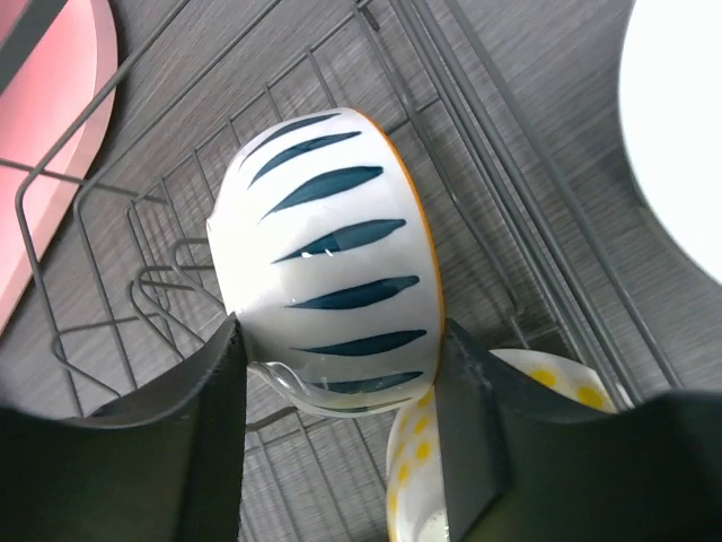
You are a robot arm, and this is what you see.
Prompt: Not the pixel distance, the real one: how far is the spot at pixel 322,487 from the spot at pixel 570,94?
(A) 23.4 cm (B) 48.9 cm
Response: (A)

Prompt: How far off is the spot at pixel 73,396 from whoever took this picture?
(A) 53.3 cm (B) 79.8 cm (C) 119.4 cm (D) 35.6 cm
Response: (D)

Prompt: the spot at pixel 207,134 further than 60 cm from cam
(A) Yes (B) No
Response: (B)

